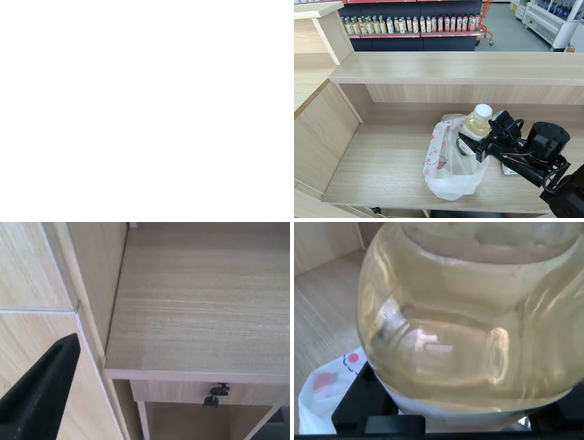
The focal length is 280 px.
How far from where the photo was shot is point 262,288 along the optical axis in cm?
47.3

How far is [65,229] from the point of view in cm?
24.7

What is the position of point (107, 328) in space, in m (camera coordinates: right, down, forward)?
(-0.054, -0.002, 0.420)

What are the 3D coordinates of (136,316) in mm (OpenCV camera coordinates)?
(-12, -20, 442)

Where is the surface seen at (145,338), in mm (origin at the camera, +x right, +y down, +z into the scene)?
(2, 12, 417)

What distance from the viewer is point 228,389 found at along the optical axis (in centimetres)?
40.7

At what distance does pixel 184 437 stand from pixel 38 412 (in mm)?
897

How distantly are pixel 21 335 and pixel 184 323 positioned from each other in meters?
0.224

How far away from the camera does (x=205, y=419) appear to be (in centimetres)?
94.4

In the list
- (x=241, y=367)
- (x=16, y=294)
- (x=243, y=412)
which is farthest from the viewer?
(x=243, y=412)

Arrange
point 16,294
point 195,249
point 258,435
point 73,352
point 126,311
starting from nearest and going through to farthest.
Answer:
1. point 73,352
2. point 16,294
3. point 126,311
4. point 195,249
5. point 258,435

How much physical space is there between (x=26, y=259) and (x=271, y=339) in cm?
33.6

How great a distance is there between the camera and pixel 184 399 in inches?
18.87

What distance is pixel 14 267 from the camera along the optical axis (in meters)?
0.261

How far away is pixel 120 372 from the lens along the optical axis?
39.3 cm

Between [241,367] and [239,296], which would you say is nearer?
[241,367]

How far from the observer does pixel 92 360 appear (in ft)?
1.244

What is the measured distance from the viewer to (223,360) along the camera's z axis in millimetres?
390

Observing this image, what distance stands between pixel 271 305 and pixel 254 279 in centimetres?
6.3

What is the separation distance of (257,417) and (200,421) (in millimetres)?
327

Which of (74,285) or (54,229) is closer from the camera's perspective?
(54,229)

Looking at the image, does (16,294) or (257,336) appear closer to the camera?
(16,294)

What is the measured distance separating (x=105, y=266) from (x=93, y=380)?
166mm
